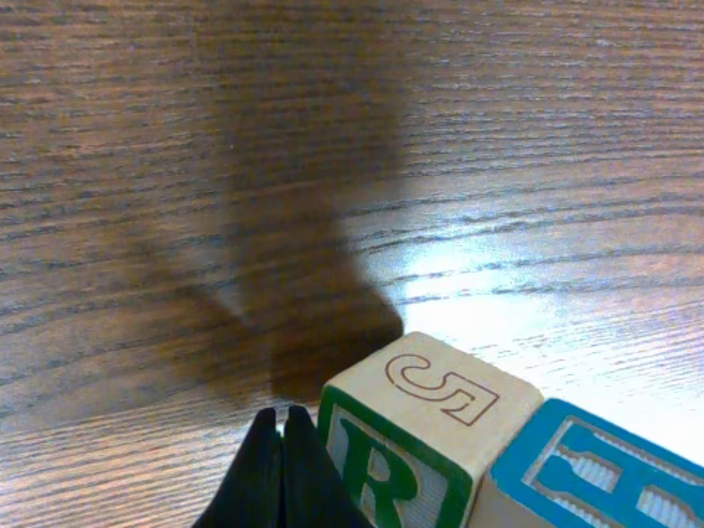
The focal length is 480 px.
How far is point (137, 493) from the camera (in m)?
0.099
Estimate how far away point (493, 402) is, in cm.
8.1
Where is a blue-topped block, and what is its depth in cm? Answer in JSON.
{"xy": [584, 475], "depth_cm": 6.8}
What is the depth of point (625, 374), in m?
0.147
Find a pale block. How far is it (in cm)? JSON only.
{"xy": [424, 411], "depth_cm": 7.9}
